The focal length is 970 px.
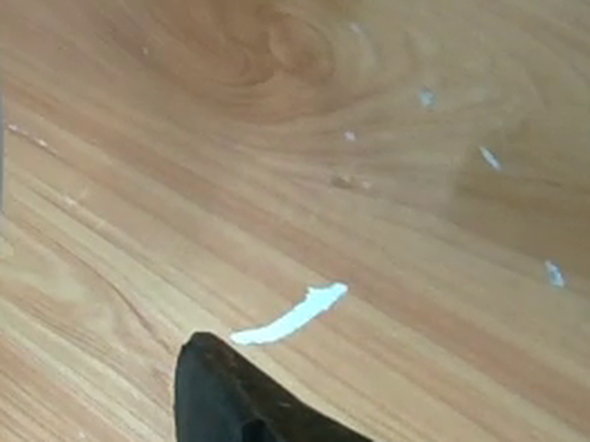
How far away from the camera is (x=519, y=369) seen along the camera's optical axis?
7.12 inches

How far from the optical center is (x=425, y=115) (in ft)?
0.566

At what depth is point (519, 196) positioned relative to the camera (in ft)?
0.556

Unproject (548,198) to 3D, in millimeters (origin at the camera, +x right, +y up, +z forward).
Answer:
(38, 4, 167)

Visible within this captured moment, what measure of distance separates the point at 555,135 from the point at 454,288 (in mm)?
33

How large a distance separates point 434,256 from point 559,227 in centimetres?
2.2

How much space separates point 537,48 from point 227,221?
0.234 ft

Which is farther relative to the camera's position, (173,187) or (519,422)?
(173,187)

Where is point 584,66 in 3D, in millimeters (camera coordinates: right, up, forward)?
(40, 23, 157)

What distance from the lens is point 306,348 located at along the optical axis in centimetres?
20.5

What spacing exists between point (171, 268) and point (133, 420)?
5.0cm

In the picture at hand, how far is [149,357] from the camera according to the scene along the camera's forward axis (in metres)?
0.232

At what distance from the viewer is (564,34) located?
15.7 cm

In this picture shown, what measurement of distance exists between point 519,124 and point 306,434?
8.0 cm

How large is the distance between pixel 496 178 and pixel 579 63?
0.022 m

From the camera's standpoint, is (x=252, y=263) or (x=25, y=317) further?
(x=25, y=317)

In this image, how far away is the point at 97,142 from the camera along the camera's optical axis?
0.708ft

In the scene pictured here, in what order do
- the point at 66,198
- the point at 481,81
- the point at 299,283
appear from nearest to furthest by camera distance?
the point at 481,81 → the point at 299,283 → the point at 66,198

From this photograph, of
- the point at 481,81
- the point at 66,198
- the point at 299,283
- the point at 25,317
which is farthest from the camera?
the point at 25,317

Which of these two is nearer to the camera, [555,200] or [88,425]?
[555,200]

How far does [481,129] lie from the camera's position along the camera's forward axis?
0.553ft

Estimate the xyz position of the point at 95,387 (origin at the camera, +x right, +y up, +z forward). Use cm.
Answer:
(-5.2, -4.3, 24.8)

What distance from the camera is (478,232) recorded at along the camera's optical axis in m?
0.175
